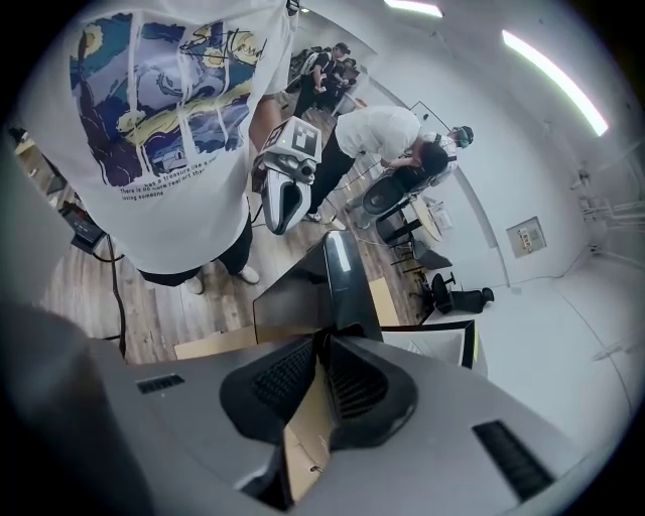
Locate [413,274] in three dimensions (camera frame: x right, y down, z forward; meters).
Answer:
(1.598, 0.285, 2.505)

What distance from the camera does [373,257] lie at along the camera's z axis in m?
2.057

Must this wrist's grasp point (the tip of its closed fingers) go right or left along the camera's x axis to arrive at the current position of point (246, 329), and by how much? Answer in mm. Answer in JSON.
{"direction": "left", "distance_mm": 249}

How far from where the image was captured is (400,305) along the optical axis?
2053mm

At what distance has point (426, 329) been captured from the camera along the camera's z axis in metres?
0.336

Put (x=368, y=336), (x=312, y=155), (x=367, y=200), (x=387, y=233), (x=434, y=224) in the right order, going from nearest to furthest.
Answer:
1. (x=368, y=336)
2. (x=312, y=155)
3. (x=367, y=200)
4. (x=434, y=224)
5. (x=387, y=233)

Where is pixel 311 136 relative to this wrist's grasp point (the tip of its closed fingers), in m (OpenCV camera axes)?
(-0.016, -0.276, 0.128)

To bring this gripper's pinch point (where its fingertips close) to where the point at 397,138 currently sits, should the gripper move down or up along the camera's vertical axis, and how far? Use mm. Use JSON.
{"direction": "up", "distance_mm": 856}

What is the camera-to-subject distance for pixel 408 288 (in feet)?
7.528

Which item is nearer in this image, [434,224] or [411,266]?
[434,224]

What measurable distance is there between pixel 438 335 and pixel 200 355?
26.42 inches

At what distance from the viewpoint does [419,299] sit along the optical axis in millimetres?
2373

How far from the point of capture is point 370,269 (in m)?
1.946

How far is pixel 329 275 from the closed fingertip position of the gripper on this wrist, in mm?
42

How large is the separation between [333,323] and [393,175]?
174.7 centimetres

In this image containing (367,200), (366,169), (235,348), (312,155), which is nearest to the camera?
(312,155)

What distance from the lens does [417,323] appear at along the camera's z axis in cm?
215.6

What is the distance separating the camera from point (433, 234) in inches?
68.03

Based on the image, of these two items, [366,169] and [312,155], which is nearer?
[312,155]

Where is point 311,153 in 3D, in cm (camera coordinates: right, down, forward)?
(-2.3, -19.1, 24.5)

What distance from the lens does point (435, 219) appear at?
1.863m

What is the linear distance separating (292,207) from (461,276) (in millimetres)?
3022

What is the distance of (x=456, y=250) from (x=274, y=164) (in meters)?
2.997

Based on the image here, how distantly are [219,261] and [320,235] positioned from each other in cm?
105.2

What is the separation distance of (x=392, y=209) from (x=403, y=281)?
1173mm

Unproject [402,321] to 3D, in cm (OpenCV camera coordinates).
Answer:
(113.0, 91.6, 198.0)
